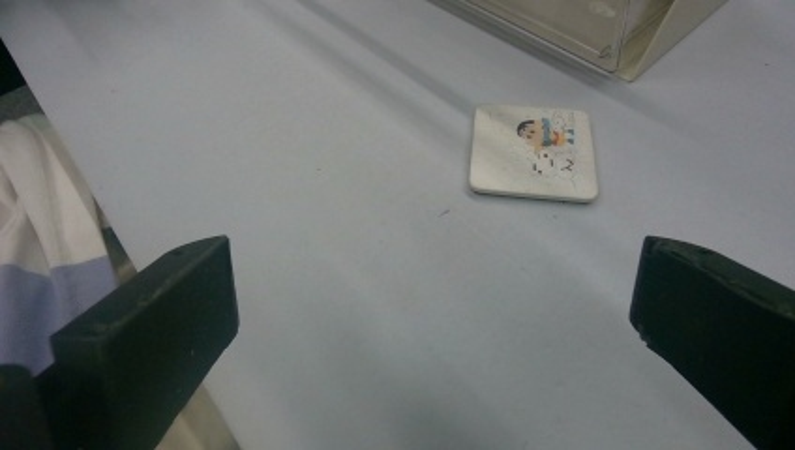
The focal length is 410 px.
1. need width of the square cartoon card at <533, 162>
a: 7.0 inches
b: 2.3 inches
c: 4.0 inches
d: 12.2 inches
b
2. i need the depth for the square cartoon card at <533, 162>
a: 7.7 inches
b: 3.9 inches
a
